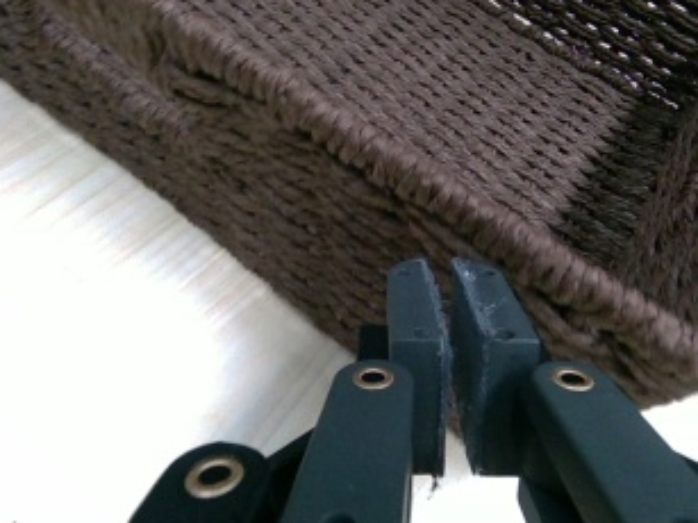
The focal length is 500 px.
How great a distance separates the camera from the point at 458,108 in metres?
0.287

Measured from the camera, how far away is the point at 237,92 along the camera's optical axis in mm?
150

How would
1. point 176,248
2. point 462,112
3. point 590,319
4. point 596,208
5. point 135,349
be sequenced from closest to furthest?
point 590,319 → point 135,349 → point 176,248 → point 596,208 → point 462,112

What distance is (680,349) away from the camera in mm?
102

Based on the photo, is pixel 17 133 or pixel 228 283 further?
pixel 17 133

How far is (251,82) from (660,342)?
0.124 m

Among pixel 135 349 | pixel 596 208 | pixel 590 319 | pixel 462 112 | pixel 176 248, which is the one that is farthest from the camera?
pixel 462 112

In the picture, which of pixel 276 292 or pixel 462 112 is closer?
pixel 276 292

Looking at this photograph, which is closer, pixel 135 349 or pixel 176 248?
pixel 135 349

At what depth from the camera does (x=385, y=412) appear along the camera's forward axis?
0.204 feet

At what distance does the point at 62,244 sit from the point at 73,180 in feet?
0.116

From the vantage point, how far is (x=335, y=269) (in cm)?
17.8

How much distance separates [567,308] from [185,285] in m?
0.164

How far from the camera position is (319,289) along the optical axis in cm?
19.3

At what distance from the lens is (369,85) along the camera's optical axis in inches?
11.37

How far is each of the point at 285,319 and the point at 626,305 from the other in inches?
5.55

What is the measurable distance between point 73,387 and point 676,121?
1.145 ft

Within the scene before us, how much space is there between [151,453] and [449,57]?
0.889 ft

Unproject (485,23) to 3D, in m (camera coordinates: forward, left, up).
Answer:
(0.331, -0.094, 0.163)

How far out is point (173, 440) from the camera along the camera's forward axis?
0.187 meters

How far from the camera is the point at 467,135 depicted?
0.900 ft

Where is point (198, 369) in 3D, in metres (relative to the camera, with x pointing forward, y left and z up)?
(0.201, 0.059, -0.043)

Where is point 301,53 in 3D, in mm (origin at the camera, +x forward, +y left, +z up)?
(299, 28, 124)
